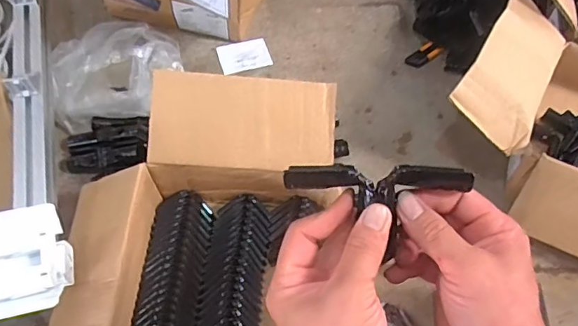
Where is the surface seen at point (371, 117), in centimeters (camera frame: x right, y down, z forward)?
(15.5, -8.5, 91.8)

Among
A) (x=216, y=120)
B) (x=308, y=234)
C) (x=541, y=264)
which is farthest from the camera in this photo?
(x=541, y=264)

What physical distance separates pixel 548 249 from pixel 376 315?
2.049ft

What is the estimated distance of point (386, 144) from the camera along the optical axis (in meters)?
0.894

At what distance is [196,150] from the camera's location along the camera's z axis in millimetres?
714

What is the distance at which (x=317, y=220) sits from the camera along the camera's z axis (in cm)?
33.9

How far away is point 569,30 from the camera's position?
2.808 feet

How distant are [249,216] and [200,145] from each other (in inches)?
5.67

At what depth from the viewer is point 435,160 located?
2.909 feet

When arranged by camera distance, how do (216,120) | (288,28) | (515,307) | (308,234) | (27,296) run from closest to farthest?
1. (515,307)
2. (308,234)
3. (27,296)
4. (216,120)
5. (288,28)

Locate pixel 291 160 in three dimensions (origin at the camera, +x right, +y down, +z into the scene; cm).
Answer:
(0.4, -0.3, 71.9)

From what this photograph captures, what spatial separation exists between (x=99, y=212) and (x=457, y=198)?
540 millimetres

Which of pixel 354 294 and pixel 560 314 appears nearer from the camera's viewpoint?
pixel 354 294

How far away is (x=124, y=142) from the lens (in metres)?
0.857

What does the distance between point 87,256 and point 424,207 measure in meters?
0.517

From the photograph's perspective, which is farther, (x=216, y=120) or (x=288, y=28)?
(x=288, y=28)

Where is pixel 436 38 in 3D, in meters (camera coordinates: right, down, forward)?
(0.299, -0.251, 0.988)

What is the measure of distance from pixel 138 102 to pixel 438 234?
2.096 ft

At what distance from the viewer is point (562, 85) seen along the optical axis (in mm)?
891

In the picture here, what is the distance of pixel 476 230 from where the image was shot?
337mm

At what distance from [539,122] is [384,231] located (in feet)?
2.147

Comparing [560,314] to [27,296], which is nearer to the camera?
[27,296]

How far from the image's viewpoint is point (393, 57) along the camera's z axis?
3.281 ft
